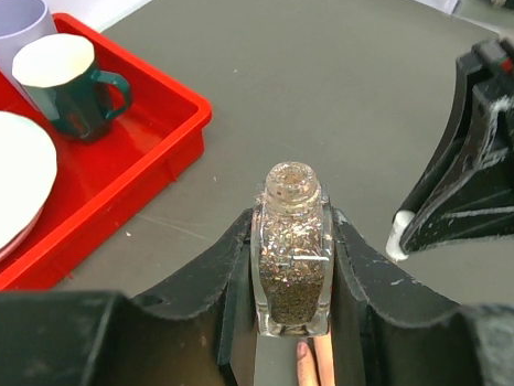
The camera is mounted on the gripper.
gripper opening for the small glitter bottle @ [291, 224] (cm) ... 2
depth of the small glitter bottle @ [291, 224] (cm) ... 10
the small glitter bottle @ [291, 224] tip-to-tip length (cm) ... 5
